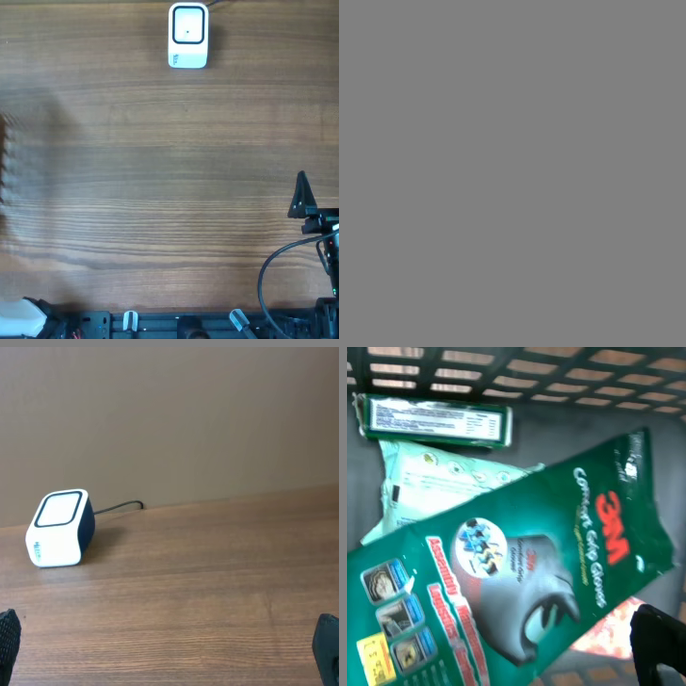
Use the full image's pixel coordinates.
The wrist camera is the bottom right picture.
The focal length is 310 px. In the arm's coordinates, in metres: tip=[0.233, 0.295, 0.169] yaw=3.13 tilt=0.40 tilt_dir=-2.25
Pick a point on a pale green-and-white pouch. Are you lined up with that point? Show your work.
Pale green-and-white pouch: at (442, 484)
Where the gripper would land: (436, 560)
Gap right in the image ≈ 0.011 m
Gap up in the image ≈ 0.035 m
Image right, in the arm's axes = (cos(yaw), sin(yaw)) = (cos(3.13), sin(3.13)) = (-1.000, 0.012)
Image up, in the arm's axes = (-sin(yaw), cos(yaw)) = (-0.012, -1.000)
Move = gap right × image right + gap up × image up = 0.011 × (-1.000, 0.012) + 0.035 × (-0.012, -1.000) = (-0.011, -0.035) m
Goal = tip + move = (0.233, 0.295) + (-0.011, -0.035) = (0.222, 0.260) m
Length of the move = √((-0.011)² + (-0.035)²) = 0.037 m
Lined up (within 0.02 m)? 0.037 ≥ 0.02, so no
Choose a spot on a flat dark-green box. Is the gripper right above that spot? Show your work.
Flat dark-green box: at (433, 418)
Where the gripper would land: (436, 560)
Gap right in the image ≈ 0.005 m
Gap up in the image ≈ 0.077 m
Image right, in the arm's axes = (cos(yaw), sin(yaw)) = (cos(3.13), sin(3.13)) = (-1.000, 0.012)
Image up, in the arm's axes = (-sin(yaw), cos(yaw)) = (-0.012, -1.000)
Move = gap right × image right + gap up × image up = 0.005 × (-1.000, 0.012) + 0.077 × (-0.012, -1.000) = (-0.006, -0.077) m
Goal = tip + move = (0.233, 0.295) + (-0.006, -0.077) = (0.227, 0.218) m
Length of the move = √((-0.006)² + (-0.077)²) = 0.077 m
Lined up (within 0.02 m)? 0.077 ≥ 0.02, so no
